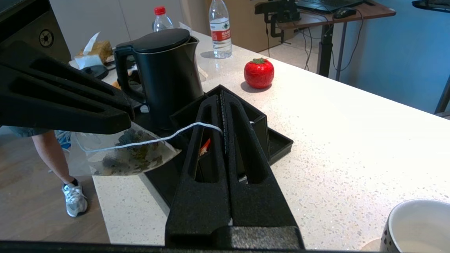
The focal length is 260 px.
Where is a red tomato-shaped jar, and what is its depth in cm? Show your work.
Pixel: (258, 70)
Edges: (259, 58), (259, 88)
Size in the image = 88 - 58 = 30 px
Physical size ≈ 7.5 cm
Depth = focal length × physical size / size in the image = 260 × 7.5 / 30 = 65.0 cm
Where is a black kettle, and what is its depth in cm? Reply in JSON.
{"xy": [162, 51], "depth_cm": 47.2}
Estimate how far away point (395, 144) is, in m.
0.426
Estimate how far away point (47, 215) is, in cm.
147.4
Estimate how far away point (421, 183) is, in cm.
35.7
